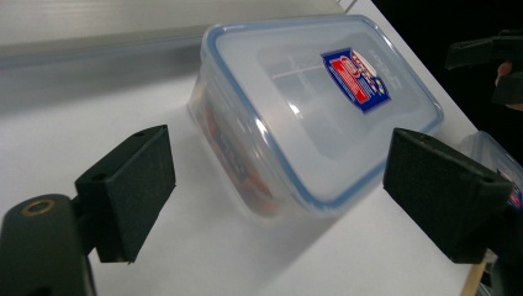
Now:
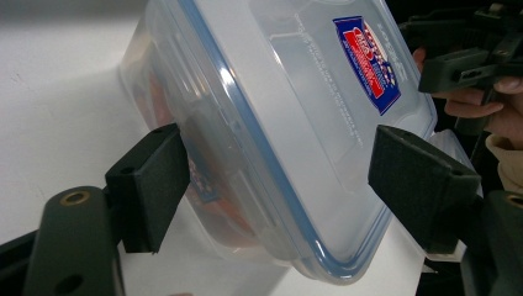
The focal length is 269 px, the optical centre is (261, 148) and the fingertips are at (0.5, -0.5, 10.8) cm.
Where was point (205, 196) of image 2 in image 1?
[241, 176]
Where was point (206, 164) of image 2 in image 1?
[238, 153]
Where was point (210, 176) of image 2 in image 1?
[242, 161]
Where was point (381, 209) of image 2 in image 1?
[367, 173]
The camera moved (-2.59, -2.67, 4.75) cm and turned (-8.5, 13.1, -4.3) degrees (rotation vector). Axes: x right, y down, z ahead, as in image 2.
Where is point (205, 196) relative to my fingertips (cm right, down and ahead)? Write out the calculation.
Same point in image 1: (241, 176)
Lens distortion: small
Without the rotation = (241, 176) rotated by (8.5, -13.1, 4.3) degrees = (176, 132)
Parallax in y = 132 - 196 = -64 px
Pixels from centre = 132 - 148 = -16 px
Depth = (focal length * move down - pixels from centre * move ahead) / parallax = (269 * (-2.67) - (-16) * 4.75) / (-64) = (-718.23 - (-76)) / (-64) = -642.23 / (-64) = 10.0 cm
Right of the camera = (x - centre x) * depth / focal length = (205 - 261) * 10.0 / 269 = -2.1 cm
Down from the camera = (y - centre y) * depth / focal length = (196 - 148) * 10.0 / 269 = 1.8 cm
Offset = (right, down, depth) - fingertips = (-2.1, 1.8, 10.0) - (0.5, -0.5, 10.8) = (-2.6, 2.3, -0.8) cm
Is that point where the fingertips would close? no
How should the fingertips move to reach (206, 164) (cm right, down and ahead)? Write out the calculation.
Same point in image 1: (238, 153)
Lens distortion: small
Without the rotation = (238, 153) rotated by (8.5, -13.1, 4.3) degrees = (174, 108)
Parallax in y = 108 - 164 = -56 px
Pixels from centre = 108 - 148 = -40 px
Depth = (focal length * move down - pixels from centre * move ahead) / parallax = (269 * (-2.67) - (-40) * 4.75) / (-56) = (-718.23 - (-190)) / (-56) = -528.23 / (-56) = 9.4 cm
Right of the camera = (x - centre x) * depth / focal length = (206 - 261) * 9.4 / 269 = -1.9 cm
Down from the camera = (y - centre y) * depth / focal length = (164 - 148) * 9.4 / 269 = 0.6 cm
Offset = (right, down, depth) - fingertips = (-1.9, 0.6, 9.4) - (0.5, -0.5, 10.8) = (-2.4, 1.1, -1.4) cm
Is that point where the fingertips would close? maybe
